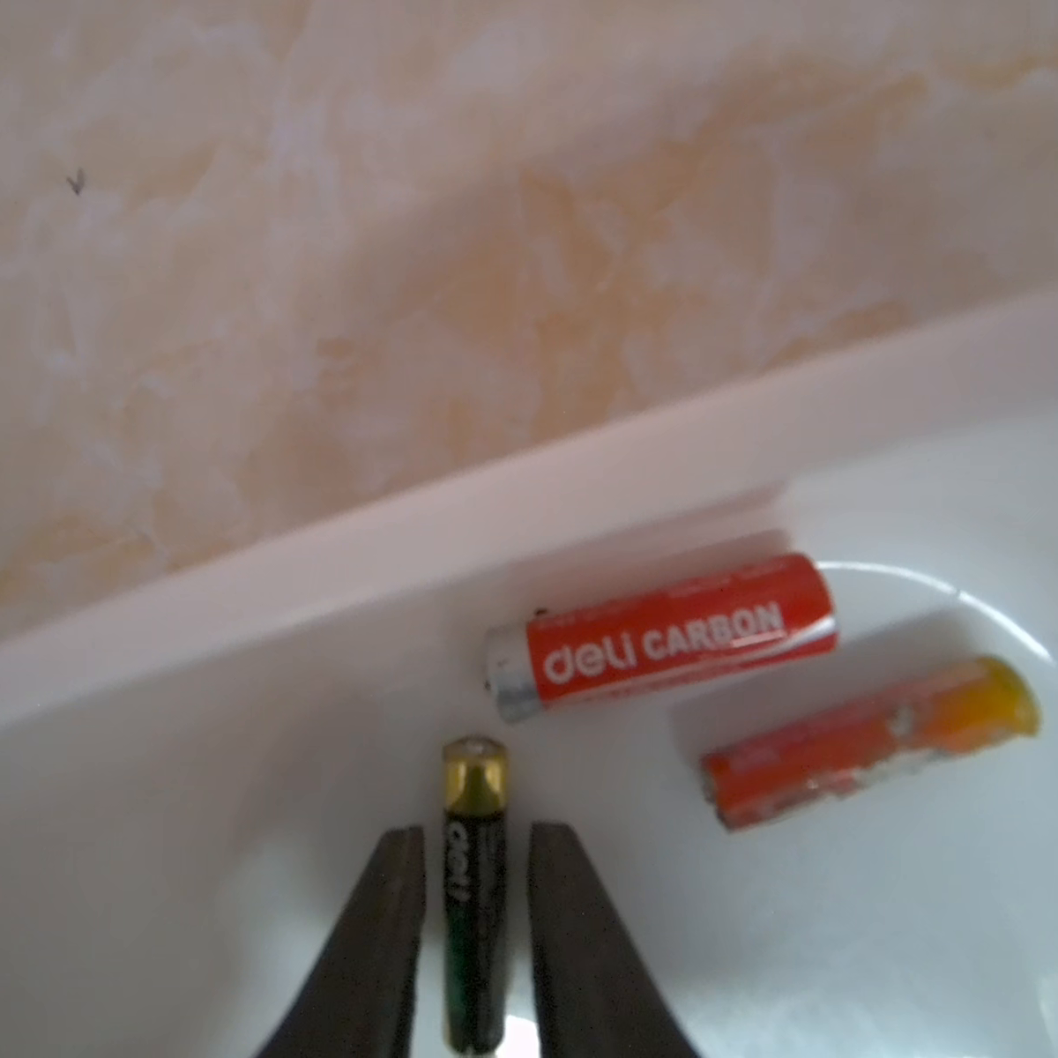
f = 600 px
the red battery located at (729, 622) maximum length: 4.8 cm
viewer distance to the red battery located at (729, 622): 8.3 cm
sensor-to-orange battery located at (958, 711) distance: 8.1 cm
